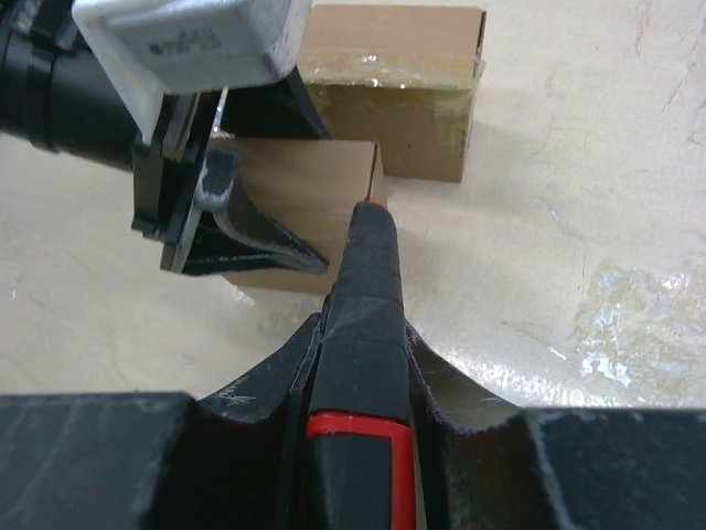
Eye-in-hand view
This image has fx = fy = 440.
Looking at the point at 256,294 and the point at 157,93, the camera sits closer to the point at 157,93.
Looking at the point at 32,63 and the point at 299,89, the camera sits closer to the point at 32,63.
Looking at the point at 560,218 and the point at 450,86, the camera sits closer to the point at 450,86.
The direct distance between the point at 450,86 and the point at 32,63 works out to 187 mm.
The point at 569,171 is at a depth of 319 mm.
Between the point at 299,89 and the point at 256,294, the distance is 158 mm.
The distance from the point at 157,93 to the point at 569,171 is 290 mm.
